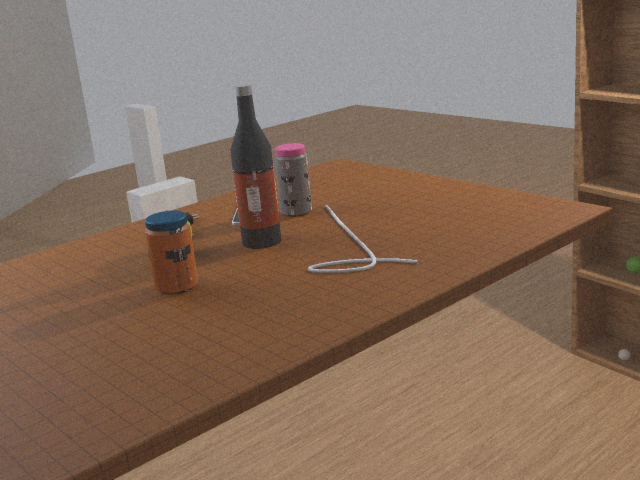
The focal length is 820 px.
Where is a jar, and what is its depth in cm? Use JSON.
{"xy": [293, 179], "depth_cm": 167.5}
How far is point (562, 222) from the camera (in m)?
1.530
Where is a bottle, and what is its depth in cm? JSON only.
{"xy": [254, 177], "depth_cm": 149.7}
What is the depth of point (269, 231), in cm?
153.8
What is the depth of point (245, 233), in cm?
154.4
